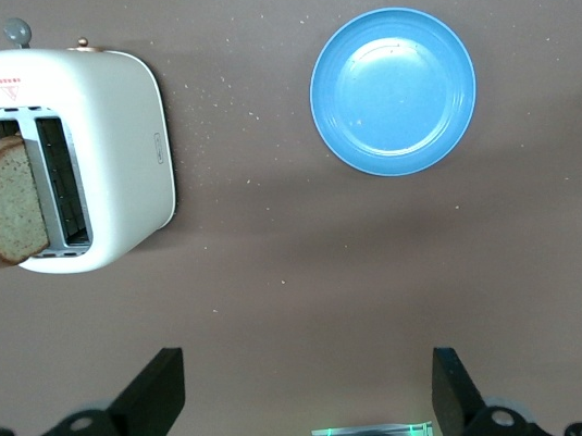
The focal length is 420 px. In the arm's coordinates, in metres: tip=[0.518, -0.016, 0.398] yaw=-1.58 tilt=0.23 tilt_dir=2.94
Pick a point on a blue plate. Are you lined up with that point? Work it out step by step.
Blue plate: pixel (394, 77)
Where the gripper would land: (340, 152)
Error right in the picture ≈ 0.067 m
Error up in the picture ≈ 0.090 m
Picture right, in the arm's axes = (cos(yaw), sin(yaw)) = (cos(-1.58), sin(-1.58)) = (-0.009, -1.000)
Picture up, in the arm's axes = (-sin(yaw), cos(yaw)) = (1.000, -0.009)
Move = error right * picture right + error up * picture up = 0.067 * (-0.009, -1.000) + 0.090 * (1.000, -0.009) = (0.089, -0.068) m
New position = tip + move = (0.518, -0.016) + (0.089, -0.068) = (0.607, -0.084) m
Length of the move = sqrt(0.089^2 + (-0.068)^2) = 0.112 m
Lined up (within 0.02 m)? 0.112 >= 0.02, so no
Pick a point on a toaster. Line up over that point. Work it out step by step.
Toaster: pixel (83, 104)
Where the gripper would land: (340, 152)
Error right in the picture ≈ -0.233 m
Error up in the picture ≈ 0.078 m
Picture right, in the arm's axes = (cos(yaw), sin(yaw)) = (cos(-1.58), sin(-1.58)) = (-0.009, -1.000)
Picture up, in the arm's axes = (-sin(yaw), cos(yaw)) = (1.000, -0.009)
Move = error right * picture right + error up * picture up = -0.233 * (-0.009, -1.000) + 0.078 * (1.000, -0.009) = (0.080, 0.232) m
New position = tip + move = (0.518, -0.016) + (0.080, 0.232) = (0.598, 0.216) m
Length of the move = sqrt(0.080^2 + 0.232^2) = 0.245 m
Lined up before the move (within 0.02 m)? 0.245 >= 0.02, so no
